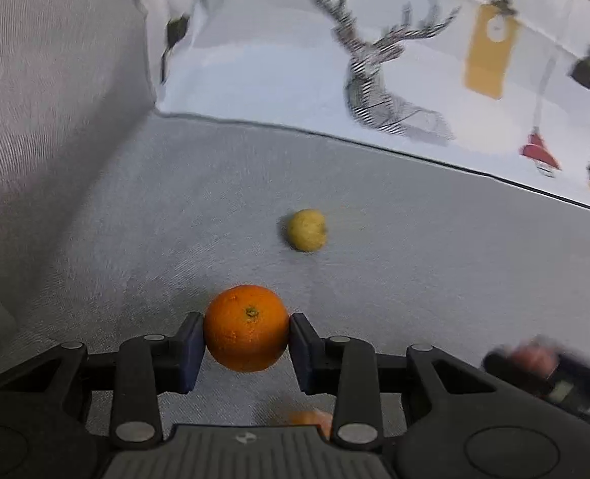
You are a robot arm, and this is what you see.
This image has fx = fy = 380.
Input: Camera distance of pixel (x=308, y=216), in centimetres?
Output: 24.7 centimetres
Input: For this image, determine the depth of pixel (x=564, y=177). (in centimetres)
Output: 41.4 centimetres
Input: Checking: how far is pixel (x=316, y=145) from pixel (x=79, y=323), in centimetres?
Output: 23.4 centimetres
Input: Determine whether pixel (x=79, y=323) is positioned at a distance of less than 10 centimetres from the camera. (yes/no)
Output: no
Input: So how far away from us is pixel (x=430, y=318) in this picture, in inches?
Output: 10.2 inches
